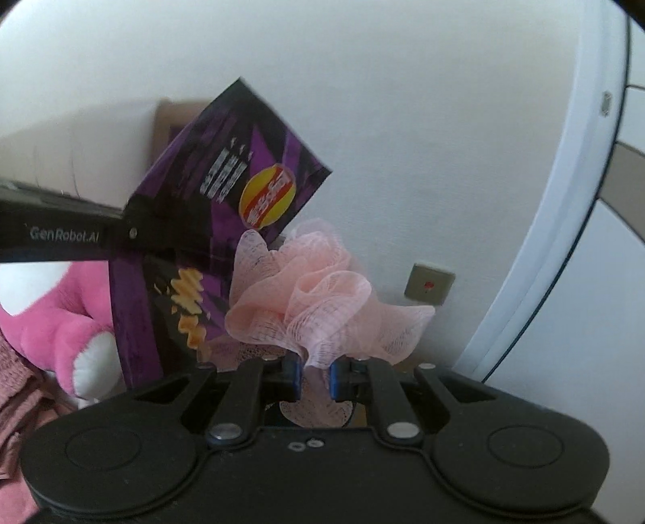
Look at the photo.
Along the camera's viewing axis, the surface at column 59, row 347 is 0.366 meters out.
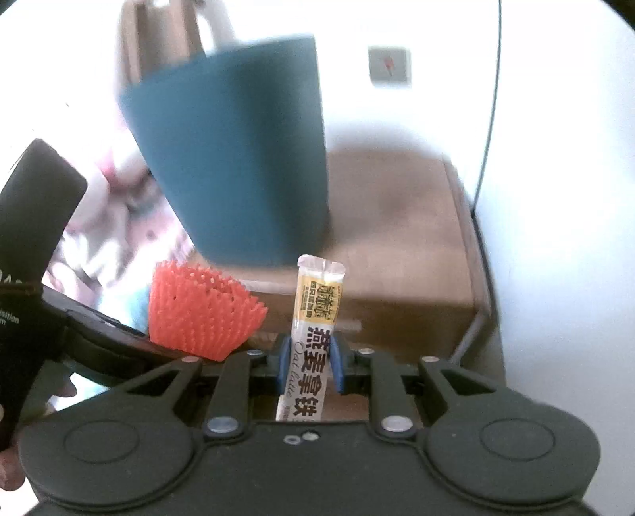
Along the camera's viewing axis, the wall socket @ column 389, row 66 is 0.442 meters out.
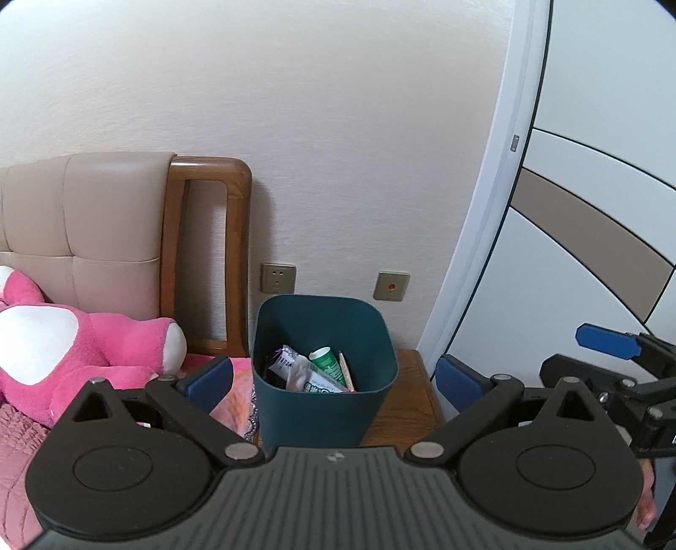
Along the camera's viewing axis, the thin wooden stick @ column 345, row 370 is 0.662 meters out.
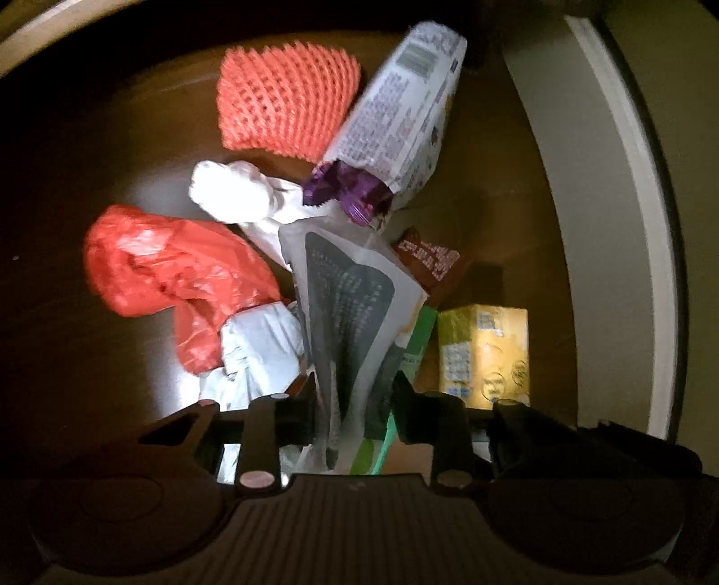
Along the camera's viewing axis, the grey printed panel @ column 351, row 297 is 0.121 meters out.
